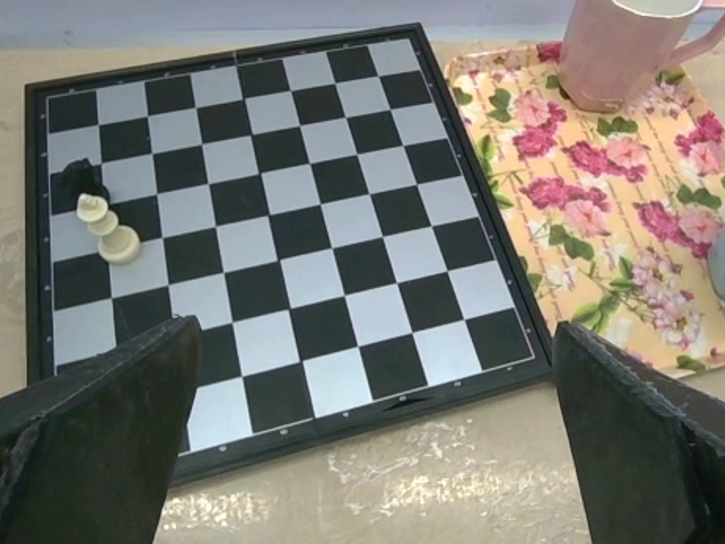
Input: What is the Euclidean distance between the chessboard at <276, 231> and the pink cup at <628, 10>?
Output: 0.281 m.
Input: Determine the distance from the point at <0, 395> to the point at <634, 206>.
Output: 0.452 m.
Input: Estimate depth: the point at <392, 255>.
Output: 0.416 m.
Input: Between the point at <351, 124> and the point at <411, 448>, how far is it?
Output: 0.238 m.
